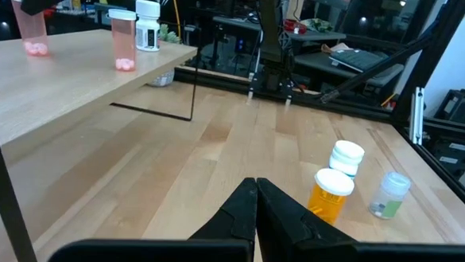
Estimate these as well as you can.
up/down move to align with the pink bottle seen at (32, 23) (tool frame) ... up: 0.09 meters
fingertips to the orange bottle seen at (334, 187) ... 0.23 meters
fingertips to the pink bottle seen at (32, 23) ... 0.34 meters
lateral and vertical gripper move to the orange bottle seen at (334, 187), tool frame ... right: 0.11 meters and down: 0.10 meters
